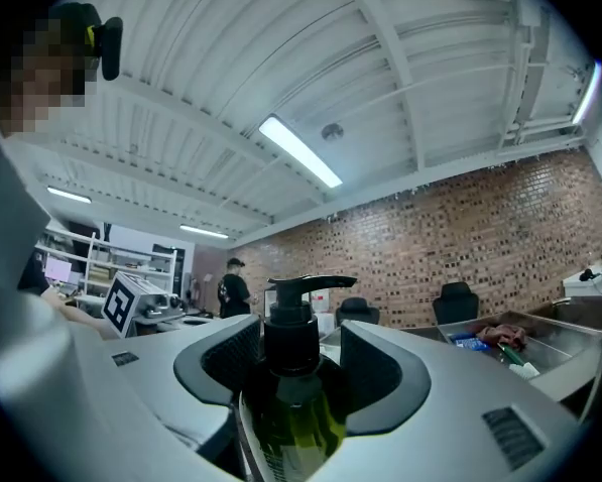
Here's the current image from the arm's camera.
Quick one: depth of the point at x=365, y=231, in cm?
Its depth is about 325.1cm.
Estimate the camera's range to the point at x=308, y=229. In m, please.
The depth is 4.383m.
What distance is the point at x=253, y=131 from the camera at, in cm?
Depth: 228.9cm.
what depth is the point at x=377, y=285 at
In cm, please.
That's 281.5cm.
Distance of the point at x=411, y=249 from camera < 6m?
yep
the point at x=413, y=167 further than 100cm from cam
yep
